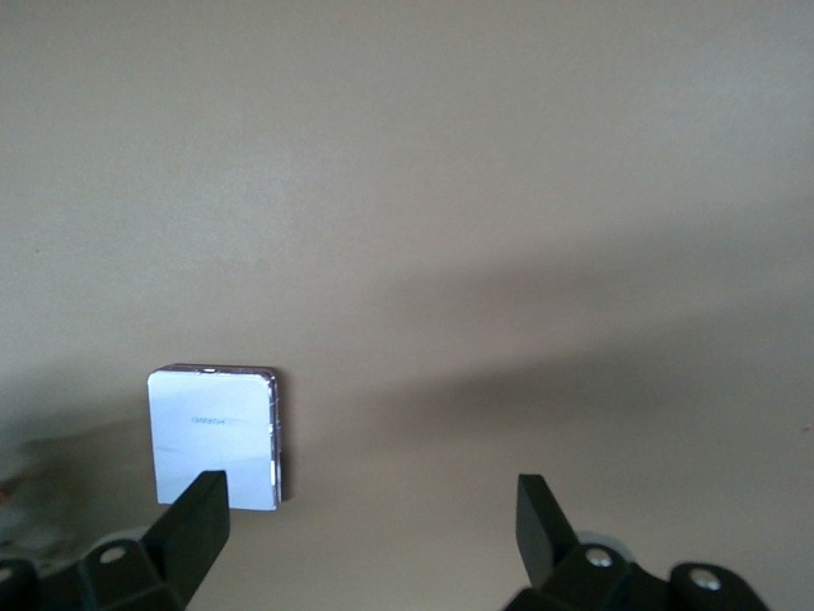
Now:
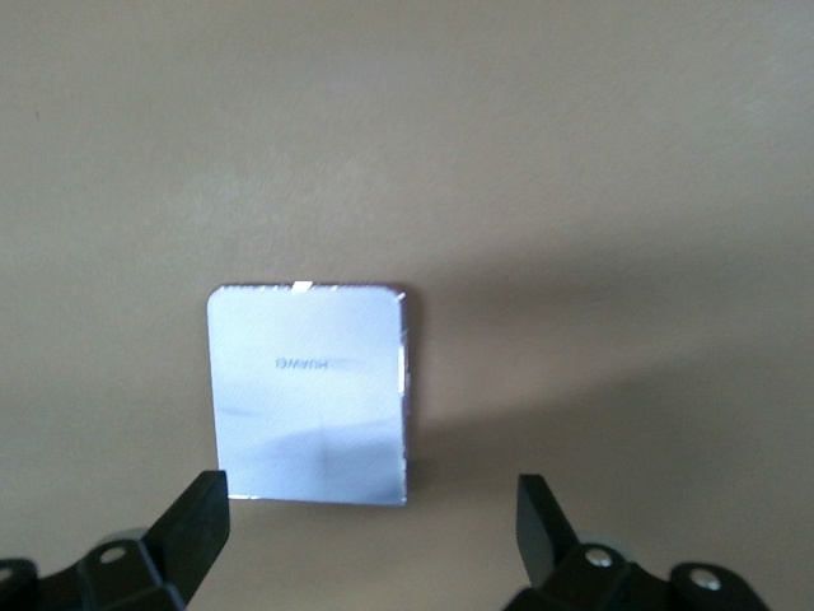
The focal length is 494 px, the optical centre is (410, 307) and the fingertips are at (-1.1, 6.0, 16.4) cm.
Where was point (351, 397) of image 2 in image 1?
[239, 443]
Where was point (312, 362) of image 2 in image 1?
[214, 419]
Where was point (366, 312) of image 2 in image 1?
[248, 390]
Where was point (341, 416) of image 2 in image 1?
[233, 454]
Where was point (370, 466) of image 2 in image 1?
[253, 485]
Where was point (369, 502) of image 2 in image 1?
[253, 508]
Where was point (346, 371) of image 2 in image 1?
[236, 426]
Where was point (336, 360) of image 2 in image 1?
[229, 419]
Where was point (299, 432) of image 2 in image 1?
[207, 463]
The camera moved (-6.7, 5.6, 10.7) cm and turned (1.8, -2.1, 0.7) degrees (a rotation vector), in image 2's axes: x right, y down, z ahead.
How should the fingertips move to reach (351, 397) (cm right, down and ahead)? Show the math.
Match in image 1: (239, 443)
Lens distortion: small
With the camera's turn undone = (239, 443) rotated by (-1.8, 2.1, -0.7) degrees = (259, 460)
Disparity in x = 259 − 351 = -92 px
Pixels from centre = 259 − 410 = -151 px
Depth = (focal length × move right − pixels from centre × move ahead) ÷ disparity = (494 × (-6.7) − (-151) × 10.7) ÷ (-92) = (-3309.8 − (-1615.7)) ÷ (-92) = -1694.1 ÷ (-92) = 18.4 cm
Right of the camera = (x − centre x) × depth ÷ focal length = (351 − 410) × 18.4 ÷ 494 = -2.2 cm
Down from the camera = (y − centre y) × depth ÷ focal length = (397 − 307) × 18.4 ÷ 494 = 3.4 cm
Offset = (right, down, depth) − fingertips = (-2.2, 3.4, 18.4) − (-1.1, 6.0, 16.4) = (-1.1, -2.6, 2.0) cm
Would closing now pinch that exact spot? no
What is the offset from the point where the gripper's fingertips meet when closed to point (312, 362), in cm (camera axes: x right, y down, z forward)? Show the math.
Match in image 1: (214, 419)
Lens distortion: small
With the camera's turn undone = (214, 419) rotated by (-1.8, 2.1, -0.7) degrees = (235, 436)
Disparity in x = 235 − 312 = -77 px
Pixels from centre = 235 − 410 = -175 px
Depth = (focal length × move right − pixels from centre × move ahead) ÷ disparity = (494 × (-6.7) − (-175) × 10.7) ÷ (-77) = (-3309.8 − (-1872.5)) ÷ (-77) = -1437.3 ÷ (-77) = 18.7 cm
Right of the camera = (x − centre x) × depth ÷ focal length = (312 − 410) × 18.7 ÷ 494 = -3.7 cm
Down from the camera = (y − centre y) × depth ÷ focal length = (362 − 307) × 18.7 ÷ 494 = 2.1 cm
Offset = (right, down, depth) − fingertips = (-3.7, 2.1, 18.7) − (-1.1, 6.0, 16.4) = (-2.6, -3.9, 2.3) cm
Would closing now pinch that exact spot? no
